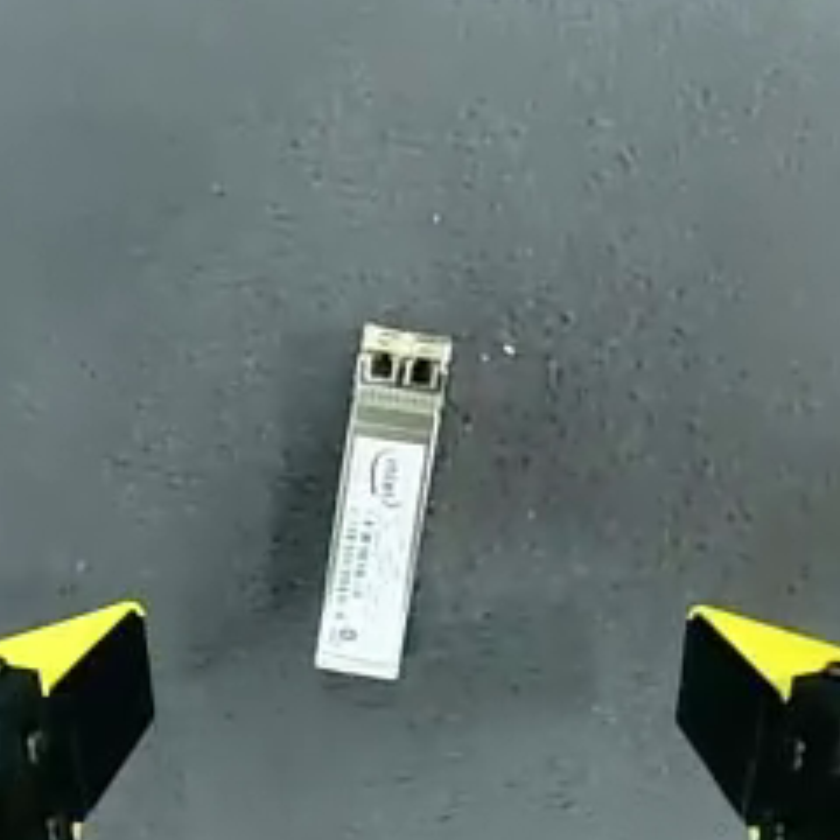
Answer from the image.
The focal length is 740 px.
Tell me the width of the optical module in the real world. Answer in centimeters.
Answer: 1.4 centimeters.
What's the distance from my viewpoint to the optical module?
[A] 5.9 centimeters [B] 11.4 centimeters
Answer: B
